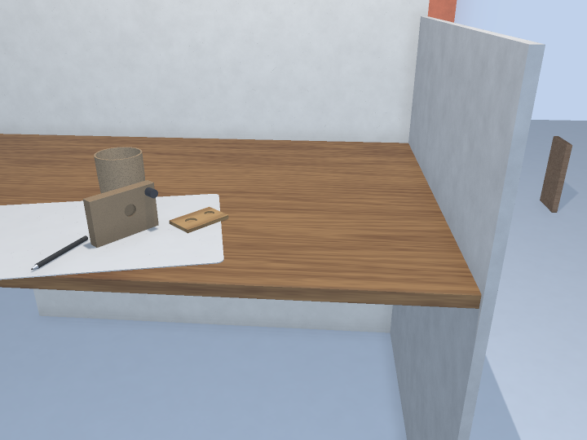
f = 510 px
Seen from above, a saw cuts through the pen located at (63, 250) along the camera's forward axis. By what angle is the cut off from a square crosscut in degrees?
69

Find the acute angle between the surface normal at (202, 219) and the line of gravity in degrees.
2

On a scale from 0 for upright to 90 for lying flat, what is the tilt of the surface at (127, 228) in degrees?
0

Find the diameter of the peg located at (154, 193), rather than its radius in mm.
18

